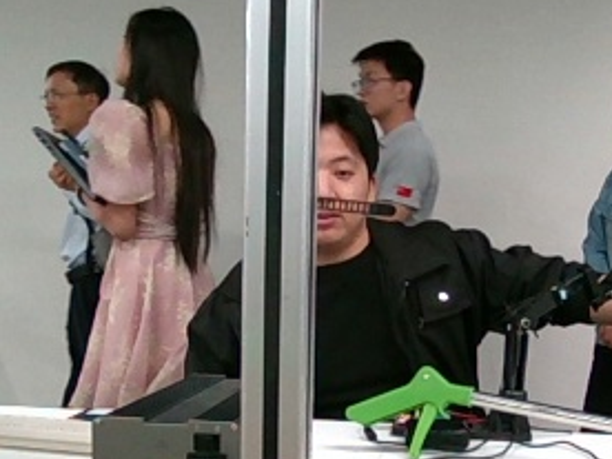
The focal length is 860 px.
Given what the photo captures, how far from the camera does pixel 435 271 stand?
165.5 cm

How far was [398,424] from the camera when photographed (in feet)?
3.78

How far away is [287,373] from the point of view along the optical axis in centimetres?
53.9

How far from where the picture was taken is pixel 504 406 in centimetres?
101.1

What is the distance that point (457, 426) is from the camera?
1113mm

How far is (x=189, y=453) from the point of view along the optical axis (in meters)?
0.67

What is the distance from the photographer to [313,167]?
55.0 cm

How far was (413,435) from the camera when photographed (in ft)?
3.45
